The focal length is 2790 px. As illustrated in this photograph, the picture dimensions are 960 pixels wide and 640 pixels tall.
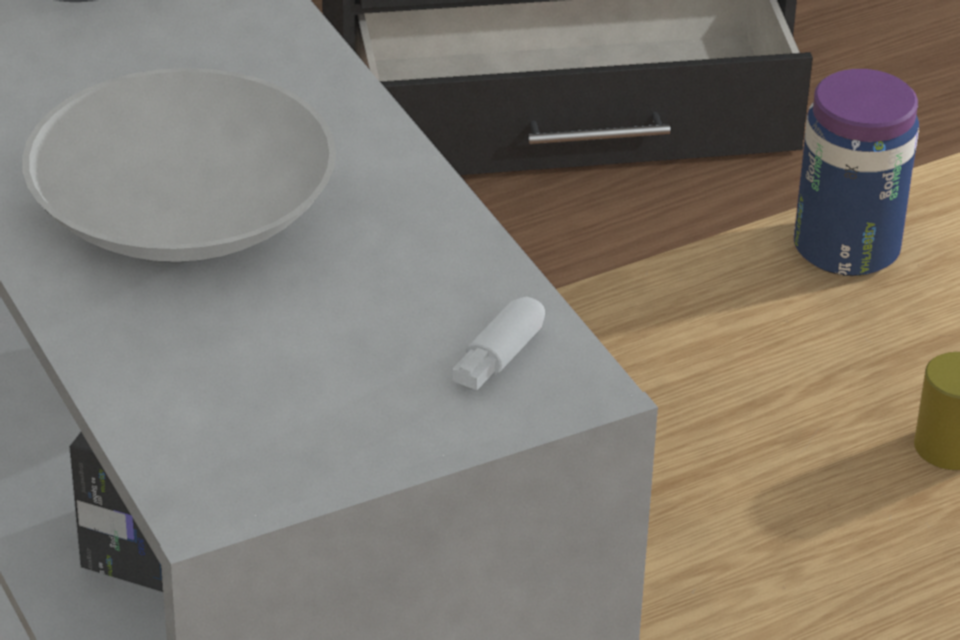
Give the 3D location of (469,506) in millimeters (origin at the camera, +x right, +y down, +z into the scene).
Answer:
(-4, 75, 1118)

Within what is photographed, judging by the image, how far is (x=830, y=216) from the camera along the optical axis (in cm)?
191.7

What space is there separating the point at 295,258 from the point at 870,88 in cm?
78.4

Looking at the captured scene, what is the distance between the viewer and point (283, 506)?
3.563 feet

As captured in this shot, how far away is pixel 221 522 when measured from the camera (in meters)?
1.078

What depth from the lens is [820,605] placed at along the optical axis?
1.694m

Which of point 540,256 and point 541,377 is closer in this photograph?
point 541,377

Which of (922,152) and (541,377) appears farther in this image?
(922,152)

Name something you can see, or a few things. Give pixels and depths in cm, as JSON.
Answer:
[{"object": "jar", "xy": [856, 172], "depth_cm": 188.8}]

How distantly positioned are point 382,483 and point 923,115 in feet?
7.747

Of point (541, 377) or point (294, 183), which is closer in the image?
point (541, 377)

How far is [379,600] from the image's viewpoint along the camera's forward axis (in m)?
1.126

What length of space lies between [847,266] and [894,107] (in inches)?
4.79

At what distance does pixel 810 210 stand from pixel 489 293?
0.772 metres

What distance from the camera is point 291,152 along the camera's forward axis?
1.247 meters

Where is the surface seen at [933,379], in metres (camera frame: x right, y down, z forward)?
(0.287, 0.038, 1.766)

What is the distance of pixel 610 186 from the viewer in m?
3.239

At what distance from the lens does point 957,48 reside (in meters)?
3.484
